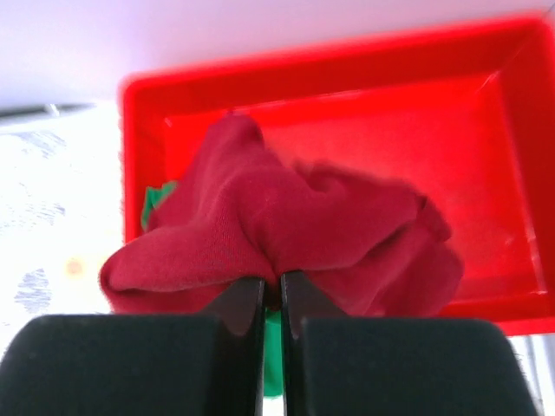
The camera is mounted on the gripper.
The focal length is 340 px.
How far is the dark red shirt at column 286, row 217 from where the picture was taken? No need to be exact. 0.12m
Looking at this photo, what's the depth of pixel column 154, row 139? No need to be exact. 0.40m
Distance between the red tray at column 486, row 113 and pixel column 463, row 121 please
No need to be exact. 0.03m
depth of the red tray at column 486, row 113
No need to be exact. 0.39m
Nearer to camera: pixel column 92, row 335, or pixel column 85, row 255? Pixel column 92, row 335
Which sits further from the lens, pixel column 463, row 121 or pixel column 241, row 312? Pixel column 463, row 121
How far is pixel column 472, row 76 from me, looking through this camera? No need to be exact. 0.39m
